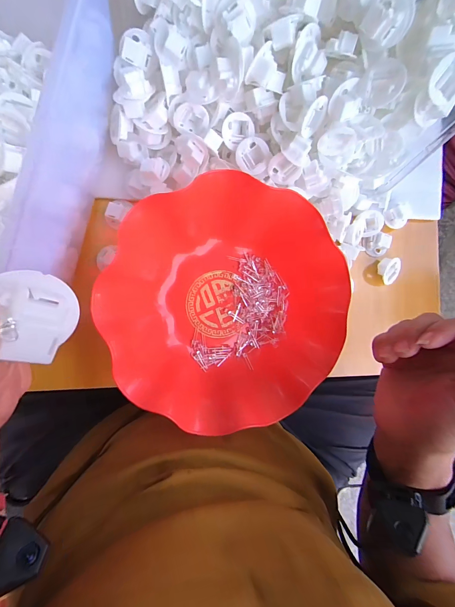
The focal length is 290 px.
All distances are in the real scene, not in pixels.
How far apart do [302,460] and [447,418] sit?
0.604 feet

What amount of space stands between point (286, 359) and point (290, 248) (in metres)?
0.116

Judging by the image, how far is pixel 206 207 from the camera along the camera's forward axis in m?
0.262

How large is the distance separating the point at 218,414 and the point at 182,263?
0.153 metres

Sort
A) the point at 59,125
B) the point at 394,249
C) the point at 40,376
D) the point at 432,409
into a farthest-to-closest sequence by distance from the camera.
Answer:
the point at 394,249 > the point at 40,376 > the point at 59,125 > the point at 432,409

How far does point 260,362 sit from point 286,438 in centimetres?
10.9

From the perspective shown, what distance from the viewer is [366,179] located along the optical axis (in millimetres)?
306

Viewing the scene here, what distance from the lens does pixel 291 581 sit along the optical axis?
0.195m

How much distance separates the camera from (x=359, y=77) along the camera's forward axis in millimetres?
242

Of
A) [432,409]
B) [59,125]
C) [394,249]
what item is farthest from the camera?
[394,249]

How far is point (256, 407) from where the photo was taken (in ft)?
0.918

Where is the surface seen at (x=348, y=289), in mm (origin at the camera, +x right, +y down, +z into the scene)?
(119, -14, 282)

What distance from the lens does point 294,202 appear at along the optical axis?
0.259 meters

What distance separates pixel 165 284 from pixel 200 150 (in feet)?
0.449

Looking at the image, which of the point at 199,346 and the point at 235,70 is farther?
the point at 199,346

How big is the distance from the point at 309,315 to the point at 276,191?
130 millimetres

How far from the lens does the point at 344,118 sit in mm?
252

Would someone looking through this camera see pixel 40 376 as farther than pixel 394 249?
No

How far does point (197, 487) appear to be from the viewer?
240mm

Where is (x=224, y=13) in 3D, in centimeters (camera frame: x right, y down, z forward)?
(-0.3, -22.9, 22.6)

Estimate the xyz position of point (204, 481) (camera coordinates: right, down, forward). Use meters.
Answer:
(-0.020, 0.151, 0.243)

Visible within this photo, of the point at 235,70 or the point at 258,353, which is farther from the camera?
the point at 258,353

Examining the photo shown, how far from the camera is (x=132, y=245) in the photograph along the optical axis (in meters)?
0.242
